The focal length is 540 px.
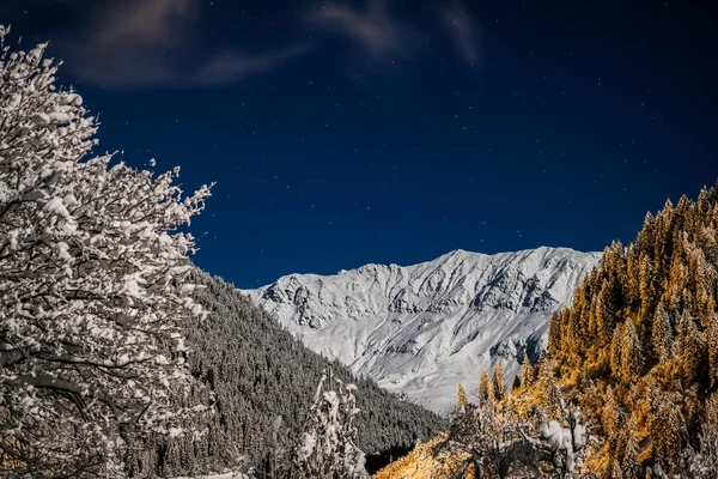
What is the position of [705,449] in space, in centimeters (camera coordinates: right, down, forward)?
(1222, 741, 1908)

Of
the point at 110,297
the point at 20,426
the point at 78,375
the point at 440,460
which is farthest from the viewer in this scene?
the point at 440,460

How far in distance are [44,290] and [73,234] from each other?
0.82 meters

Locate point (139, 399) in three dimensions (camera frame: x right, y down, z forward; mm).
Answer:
(-3678, 2676, 9062)

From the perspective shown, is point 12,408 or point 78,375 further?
point 78,375

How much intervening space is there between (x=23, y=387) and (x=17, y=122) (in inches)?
163

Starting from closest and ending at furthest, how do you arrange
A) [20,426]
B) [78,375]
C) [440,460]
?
[20,426] → [78,375] → [440,460]

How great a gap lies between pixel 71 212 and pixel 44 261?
0.84 m

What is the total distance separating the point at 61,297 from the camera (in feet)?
23.5

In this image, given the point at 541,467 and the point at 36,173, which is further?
the point at 541,467

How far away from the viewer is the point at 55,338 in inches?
286

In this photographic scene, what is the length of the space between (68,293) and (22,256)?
0.85m

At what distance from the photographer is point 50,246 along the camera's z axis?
22.7 ft

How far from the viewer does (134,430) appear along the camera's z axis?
901 centimetres

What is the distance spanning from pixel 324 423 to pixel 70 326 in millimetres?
4401

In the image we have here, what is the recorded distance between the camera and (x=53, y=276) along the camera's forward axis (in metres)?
6.95

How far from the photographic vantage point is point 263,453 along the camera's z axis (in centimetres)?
927

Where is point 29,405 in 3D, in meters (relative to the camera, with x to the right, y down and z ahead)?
(-4.20, 2.11, 6.89)

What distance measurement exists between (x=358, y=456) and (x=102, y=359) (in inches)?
182

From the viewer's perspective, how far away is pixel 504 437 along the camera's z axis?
11.7 meters

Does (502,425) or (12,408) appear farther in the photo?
(502,425)

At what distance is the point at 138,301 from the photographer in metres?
8.77

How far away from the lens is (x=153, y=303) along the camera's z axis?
9391 millimetres
